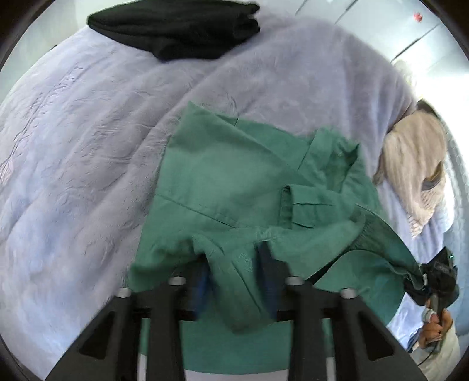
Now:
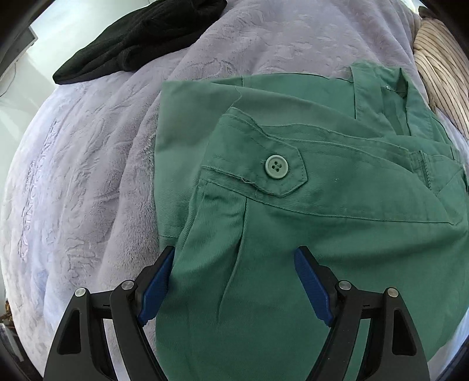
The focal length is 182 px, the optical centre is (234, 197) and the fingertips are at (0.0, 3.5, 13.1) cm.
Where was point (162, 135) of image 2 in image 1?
[176, 138]
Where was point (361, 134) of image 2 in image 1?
[296, 181]
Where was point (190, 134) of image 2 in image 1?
[193, 144]
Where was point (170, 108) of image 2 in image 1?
[188, 123]
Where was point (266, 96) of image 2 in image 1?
[245, 138]
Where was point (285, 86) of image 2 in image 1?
[261, 134]
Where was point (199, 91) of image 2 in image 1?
[209, 120]
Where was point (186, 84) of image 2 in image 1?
[204, 112]
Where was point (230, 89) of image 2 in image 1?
[227, 126]
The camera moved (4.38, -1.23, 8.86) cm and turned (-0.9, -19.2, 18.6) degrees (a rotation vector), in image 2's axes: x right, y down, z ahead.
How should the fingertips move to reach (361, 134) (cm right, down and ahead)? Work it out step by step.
Match in image 1: (296, 181)
Lens distortion: too large to triangulate
Estimated depth ≈ 14.0 cm
Right of the camera ≈ 12.6 cm
Down from the camera ≈ -6.3 cm
Offset = (right, down, depth) − fingertips = (12.6, -6.3, 14.0) − (0.0, 3.5, 13.1) = (12.6, -9.8, 0.9) cm
If I closed now, would that point be between the fingertips? no
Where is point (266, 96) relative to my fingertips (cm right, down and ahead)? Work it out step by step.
Match in image 1: (245, 138)
Lens distortion: too large to triangulate
Estimated depth ≈ 14.3 cm
Right of the camera ≈ 2.9 cm
Down from the camera ≈ -9.1 cm
Offset = (right, down, depth) − fingertips = (2.9, -9.1, 14.3) − (0.0, 3.5, 13.1) = (2.9, -12.6, 1.2) cm
If I closed now, would that point be between the fingertips? no
